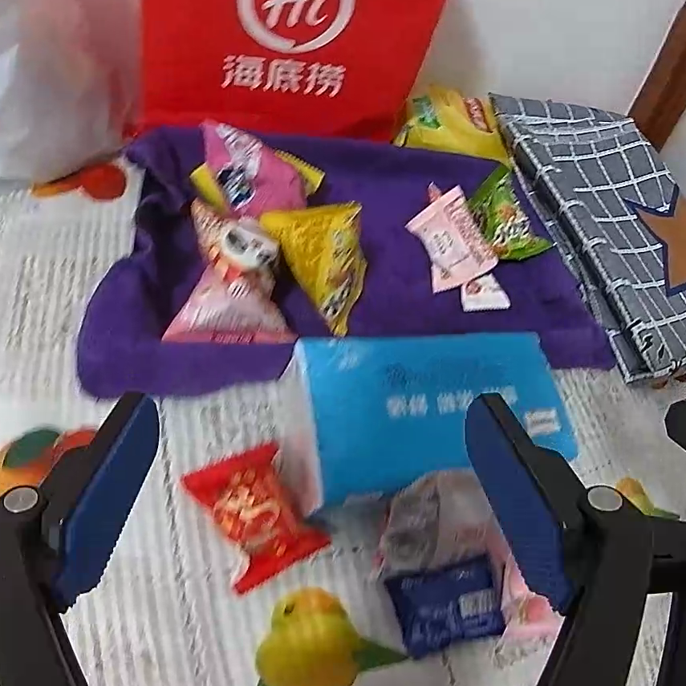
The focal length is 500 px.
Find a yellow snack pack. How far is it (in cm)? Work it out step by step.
Position in the image: (318, 239)
Opposite edges: (309, 209), (321, 315)
Size in pixels = sqrt((321 - 309)^2 + (315 - 209)^2) = 107 px
Real size: about 6.8 cm
Depth = focal length * real size / size in pixels = 500 * 6.8 / 107 = 31.8 cm
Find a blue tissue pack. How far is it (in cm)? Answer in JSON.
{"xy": [371, 413], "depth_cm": 22.9}
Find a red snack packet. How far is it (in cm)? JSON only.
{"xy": [241, 493], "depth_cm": 22.9}
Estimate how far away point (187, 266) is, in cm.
33.6
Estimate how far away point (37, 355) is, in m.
0.269
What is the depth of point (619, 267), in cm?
36.8
